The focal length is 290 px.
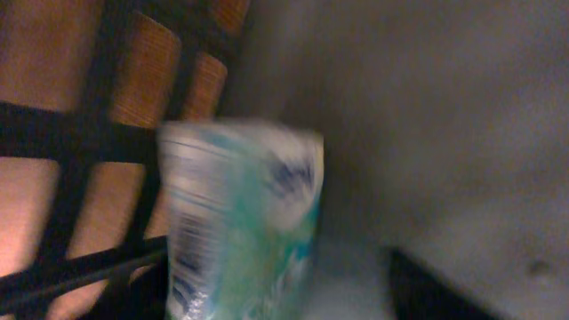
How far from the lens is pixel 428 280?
7.2 centimetres

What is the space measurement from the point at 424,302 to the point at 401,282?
14 mm

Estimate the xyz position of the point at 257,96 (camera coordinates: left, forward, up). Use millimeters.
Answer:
(14, 140, 31)

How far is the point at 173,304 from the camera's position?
0.078 meters

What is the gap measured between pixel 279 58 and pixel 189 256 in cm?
9.9

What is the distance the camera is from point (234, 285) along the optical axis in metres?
0.082

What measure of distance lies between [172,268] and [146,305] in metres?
0.011

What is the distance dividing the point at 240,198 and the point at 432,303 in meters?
0.055

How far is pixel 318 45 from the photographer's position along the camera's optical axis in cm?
13.4

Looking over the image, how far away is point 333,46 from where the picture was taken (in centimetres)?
13.2

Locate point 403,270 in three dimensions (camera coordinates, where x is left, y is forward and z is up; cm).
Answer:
(-3.3, 8.2, -3.1)

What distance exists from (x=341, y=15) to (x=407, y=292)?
116mm

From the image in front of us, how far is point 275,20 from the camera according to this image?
13.9 cm

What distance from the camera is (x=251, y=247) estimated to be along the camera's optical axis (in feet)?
0.283

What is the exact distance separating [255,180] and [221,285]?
0.101ft

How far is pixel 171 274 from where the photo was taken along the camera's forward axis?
0.264 feet

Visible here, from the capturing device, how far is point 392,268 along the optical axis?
9.0cm

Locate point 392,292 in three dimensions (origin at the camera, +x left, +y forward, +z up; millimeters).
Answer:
(-33, 90, -41)
